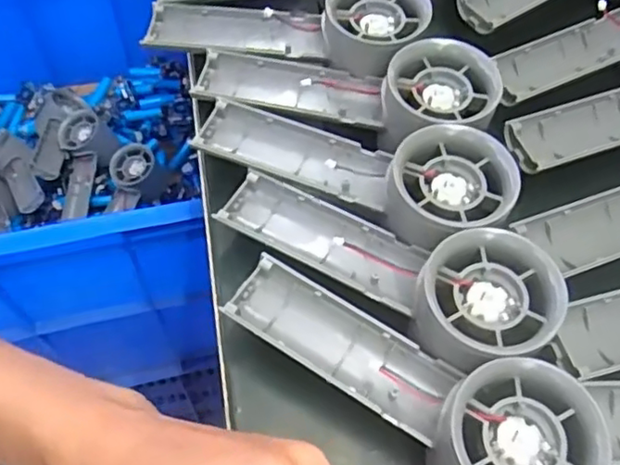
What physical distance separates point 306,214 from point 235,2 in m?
0.15

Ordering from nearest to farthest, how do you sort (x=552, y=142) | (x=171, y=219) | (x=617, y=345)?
(x=617, y=345) < (x=552, y=142) < (x=171, y=219)

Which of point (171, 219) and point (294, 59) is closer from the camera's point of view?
point (294, 59)

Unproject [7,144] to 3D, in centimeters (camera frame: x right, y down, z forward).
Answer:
(-37.2, -10.8, 77.9)

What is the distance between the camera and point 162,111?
844 mm

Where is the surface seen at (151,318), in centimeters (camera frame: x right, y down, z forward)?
(-14.7, 8.0, 58.7)

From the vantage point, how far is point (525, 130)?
1.104ft

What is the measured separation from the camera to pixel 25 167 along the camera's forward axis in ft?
2.46

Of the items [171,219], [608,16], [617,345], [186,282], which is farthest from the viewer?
[186,282]

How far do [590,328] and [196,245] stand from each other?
31.9 cm

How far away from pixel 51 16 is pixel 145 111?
160mm

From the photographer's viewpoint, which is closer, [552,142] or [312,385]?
[312,385]

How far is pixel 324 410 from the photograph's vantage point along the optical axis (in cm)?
30.3

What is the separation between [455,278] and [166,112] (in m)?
0.65

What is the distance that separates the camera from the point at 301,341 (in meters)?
0.28

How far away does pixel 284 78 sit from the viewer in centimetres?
35.7

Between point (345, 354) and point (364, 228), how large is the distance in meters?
0.06

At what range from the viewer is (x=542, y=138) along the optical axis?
0.34 m

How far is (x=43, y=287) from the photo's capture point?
51.2 centimetres

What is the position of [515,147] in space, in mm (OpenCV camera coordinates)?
(111, -46, 338)

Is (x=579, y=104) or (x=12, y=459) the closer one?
(x=12, y=459)

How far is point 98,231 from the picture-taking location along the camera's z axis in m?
0.45
